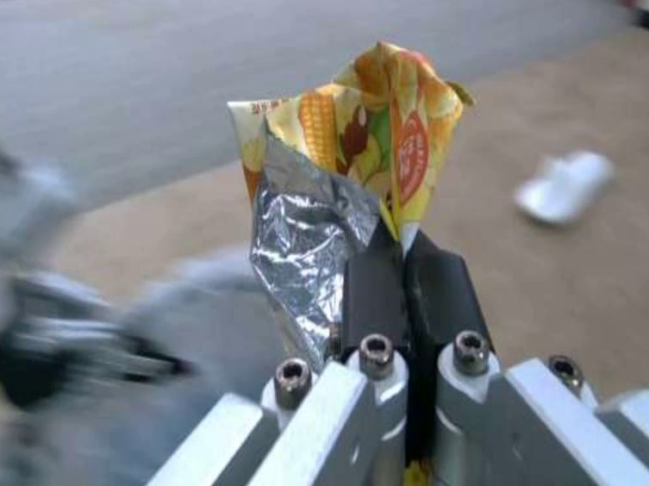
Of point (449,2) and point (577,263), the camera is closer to point (577,263).
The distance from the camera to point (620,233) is 0.776 m.
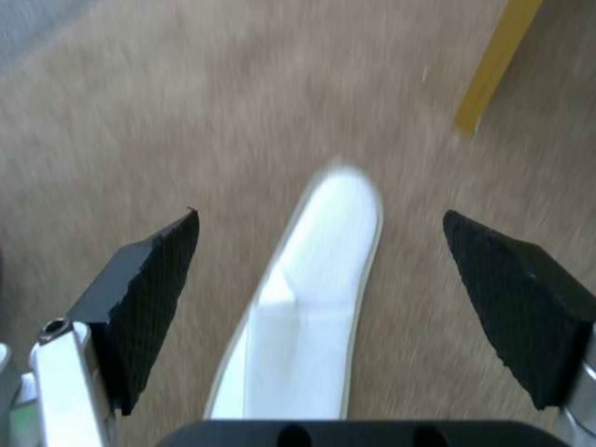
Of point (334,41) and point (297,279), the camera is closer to point (297,279).
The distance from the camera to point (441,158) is 0.348 m.
